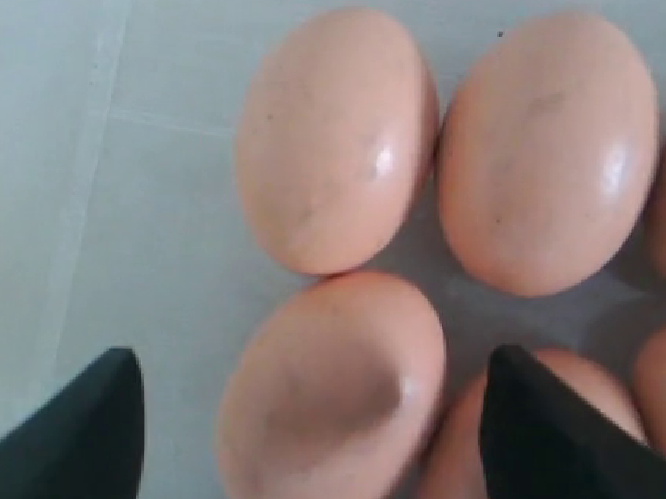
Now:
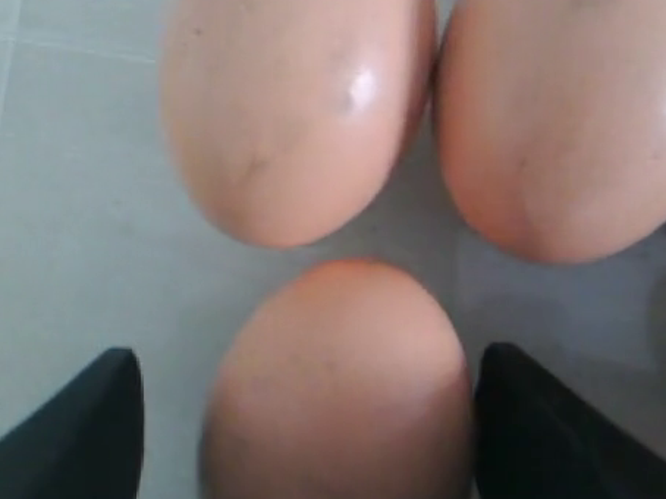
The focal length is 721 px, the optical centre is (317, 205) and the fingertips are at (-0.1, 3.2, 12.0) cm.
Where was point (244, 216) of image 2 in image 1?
[295, 251]
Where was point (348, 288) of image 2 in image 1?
[366, 294]
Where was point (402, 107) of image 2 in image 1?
[412, 178]
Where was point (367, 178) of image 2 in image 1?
[385, 227]
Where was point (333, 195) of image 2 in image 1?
[360, 239]
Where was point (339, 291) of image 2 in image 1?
[359, 296]
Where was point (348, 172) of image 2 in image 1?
[372, 222]
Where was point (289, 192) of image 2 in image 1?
[331, 230]
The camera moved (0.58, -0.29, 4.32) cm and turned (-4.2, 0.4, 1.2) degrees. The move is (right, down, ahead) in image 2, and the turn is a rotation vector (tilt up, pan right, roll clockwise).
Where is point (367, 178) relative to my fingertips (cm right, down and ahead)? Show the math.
Match in image 1: (385, 227)
Lens distortion: small
With the camera's turn undone = (385, 227) rotated by (4.2, -0.4, -1.2) degrees = (380, 173)
Disparity in x = 380 − 367 = 13 px
Pixels from centre = 380 − 317 = 63 px
Depth = (focal length × move right − pixels from centre × move ahead) / disparity = (721 × 0.58 − 63 × 4.32) / 13 = (418.18 − 272.16) / 13 = 146.02 / 13 = 11.2 cm
Right of the camera = (x − centre x) × depth / focal length = (367 − 317) × 11.2 / 721 = 0.8 cm
Down from the camera = (y − centre y) × depth / focal length = (178 − 205) × 11.2 / 721 = -0.4 cm
Offset = (right, down, depth) − fingertips = (0.8, -0.4, 11.2) − (-0.1, 3.2, 12.0) = (0.9, -3.6, -0.8) cm
If I closed now, would that point be between the fingertips? no
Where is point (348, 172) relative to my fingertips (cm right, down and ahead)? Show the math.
Match in image 1: (372, 222)
Lens distortion: small
With the camera's turn undone = (372, 222) rotated by (4.2, -0.4, -1.2) degrees = (367, 168)
Disparity in x = 367 − 348 = 19 px
Pixels from centre = 367 − 317 = 50 px
Depth = (focal length × move right − pixels from centre × move ahead) / disparity = (721 × 0.58 − 50 × 4.32) / 19 = (418.18 − 216) / 19 = 202.18 / 19 = 10.6 cm
Right of the camera = (x − centre x) × depth / focal length = (348 − 317) × 10.6 / 721 = 0.5 cm
Down from the camera = (y − centre y) × depth / focal length = (172 − 205) × 10.6 / 721 = -0.5 cm
Offset = (right, down, depth) − fingertips = (0.5, -0.5, 10.6) − (-0.1, 3.2, 12.0) = (0.6, -3.7, -1.4) cm
If I closed now, would that point be between the fingertips? no
